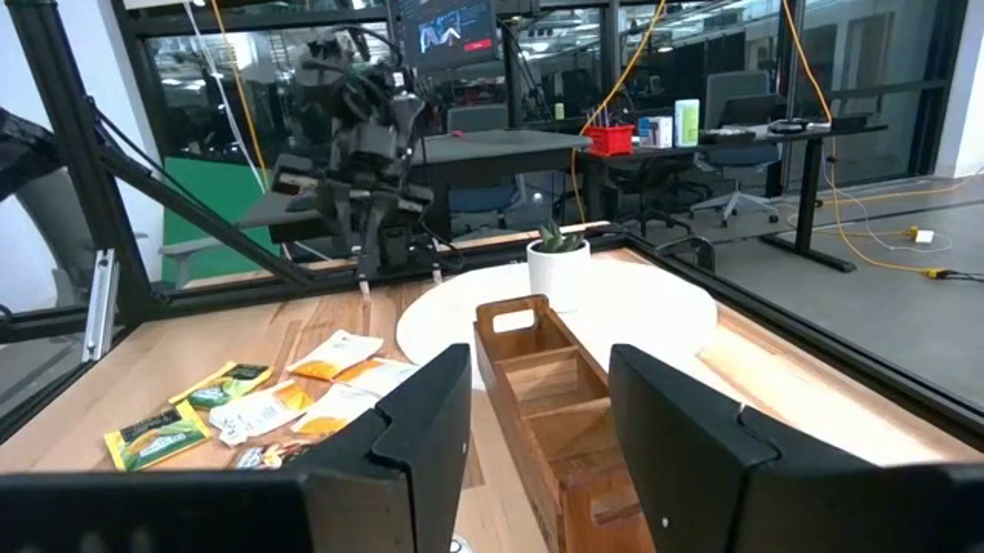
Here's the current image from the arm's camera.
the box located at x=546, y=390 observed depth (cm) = 40.8
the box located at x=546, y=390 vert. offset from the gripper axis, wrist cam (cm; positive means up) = -17.4
